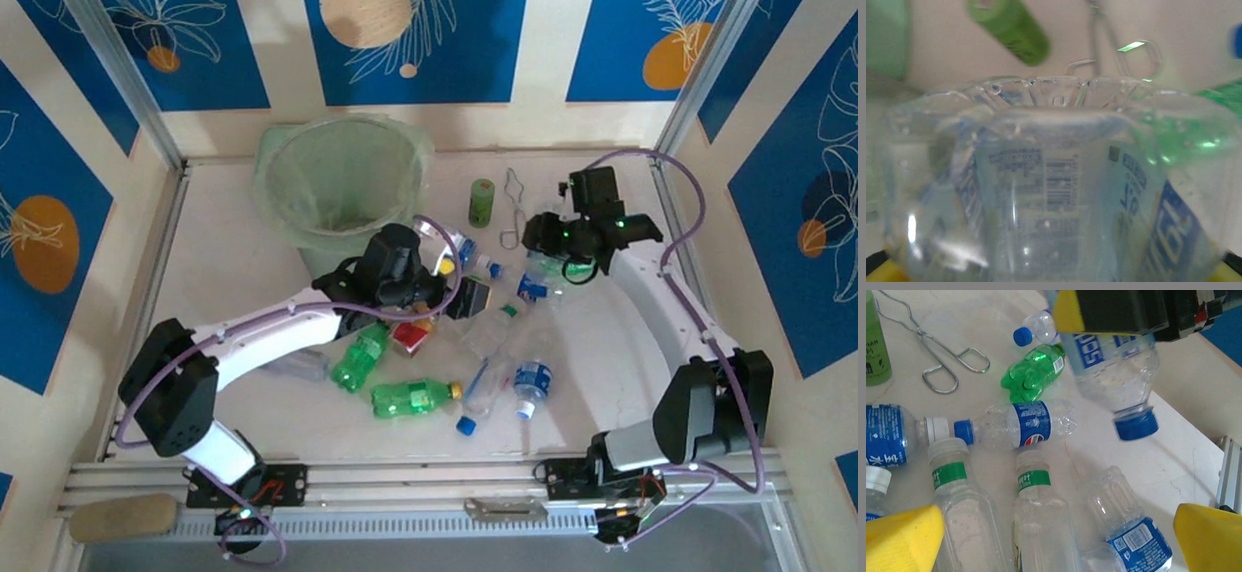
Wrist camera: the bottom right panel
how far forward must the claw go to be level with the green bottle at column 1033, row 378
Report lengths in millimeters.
Estimated 251mm.

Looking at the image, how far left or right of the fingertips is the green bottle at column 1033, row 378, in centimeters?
Estimate: 3.2cm left.

